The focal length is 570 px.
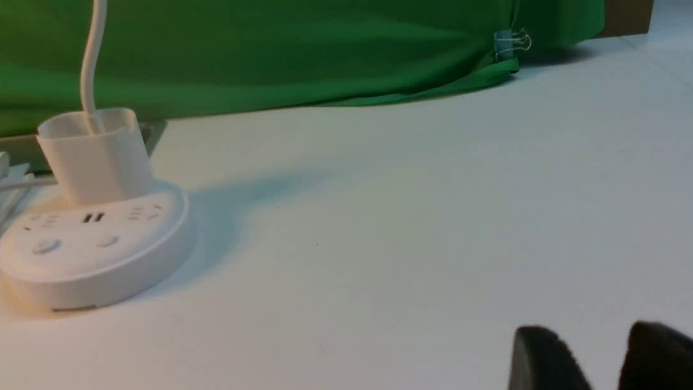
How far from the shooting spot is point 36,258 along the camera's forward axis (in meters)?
0.393

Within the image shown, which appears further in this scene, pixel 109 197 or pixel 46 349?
pixel 109 197

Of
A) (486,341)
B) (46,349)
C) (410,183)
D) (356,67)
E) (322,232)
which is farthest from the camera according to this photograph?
(356,67)

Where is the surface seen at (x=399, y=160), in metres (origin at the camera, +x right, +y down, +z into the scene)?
(0.049, -0.031, 0.522)

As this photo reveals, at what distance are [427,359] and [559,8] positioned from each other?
48.3 cm

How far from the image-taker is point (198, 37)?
2.039 feet

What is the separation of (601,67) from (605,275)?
1.246 ft

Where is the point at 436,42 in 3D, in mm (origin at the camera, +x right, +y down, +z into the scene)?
(100, -168, 637)

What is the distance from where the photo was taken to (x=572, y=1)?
632 mm

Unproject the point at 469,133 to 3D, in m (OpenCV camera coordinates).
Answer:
(0.119, -0.059, 0.551)

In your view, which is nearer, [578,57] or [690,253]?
[690,253]

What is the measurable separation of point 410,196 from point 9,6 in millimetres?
445

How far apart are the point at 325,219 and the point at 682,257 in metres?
0.253

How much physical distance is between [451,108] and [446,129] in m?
0.051

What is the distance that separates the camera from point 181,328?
363mm

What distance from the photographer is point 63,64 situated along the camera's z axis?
0.632m

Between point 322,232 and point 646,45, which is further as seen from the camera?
point 646,45

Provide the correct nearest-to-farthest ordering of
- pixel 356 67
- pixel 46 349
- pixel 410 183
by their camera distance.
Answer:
pixel 46 349, pixel 410 183, pixel 356 67

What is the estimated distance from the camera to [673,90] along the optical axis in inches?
22.84

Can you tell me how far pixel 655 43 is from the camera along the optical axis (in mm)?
701

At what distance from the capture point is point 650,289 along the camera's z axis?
340 mm

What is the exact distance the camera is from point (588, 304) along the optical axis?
33.6 centimetres

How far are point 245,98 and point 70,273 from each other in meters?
0.322
